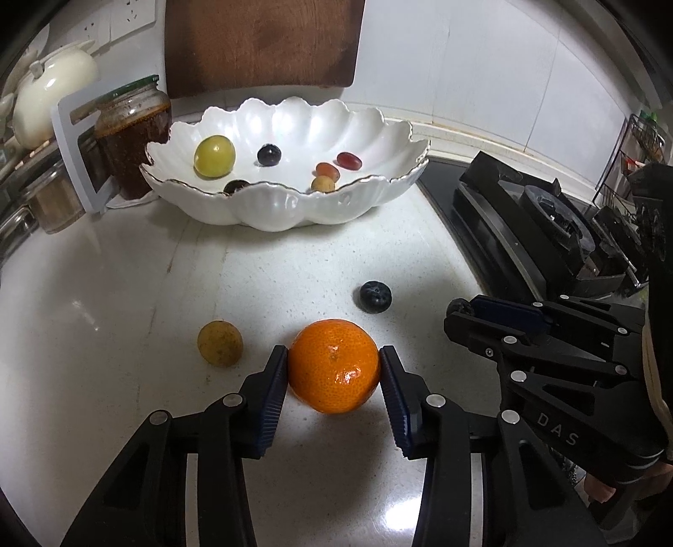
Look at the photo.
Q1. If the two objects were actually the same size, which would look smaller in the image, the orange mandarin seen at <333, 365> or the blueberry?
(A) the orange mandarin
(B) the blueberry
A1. B

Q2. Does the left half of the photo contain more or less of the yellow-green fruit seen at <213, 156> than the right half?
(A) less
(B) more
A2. B

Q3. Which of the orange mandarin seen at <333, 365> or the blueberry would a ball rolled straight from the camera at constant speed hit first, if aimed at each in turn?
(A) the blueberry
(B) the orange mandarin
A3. B

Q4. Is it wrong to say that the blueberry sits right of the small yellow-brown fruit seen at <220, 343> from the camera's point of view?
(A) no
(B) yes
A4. A

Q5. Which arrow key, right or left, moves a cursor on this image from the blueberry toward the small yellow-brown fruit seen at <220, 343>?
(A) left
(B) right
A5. A

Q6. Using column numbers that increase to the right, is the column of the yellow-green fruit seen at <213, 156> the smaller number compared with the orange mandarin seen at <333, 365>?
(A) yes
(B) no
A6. A

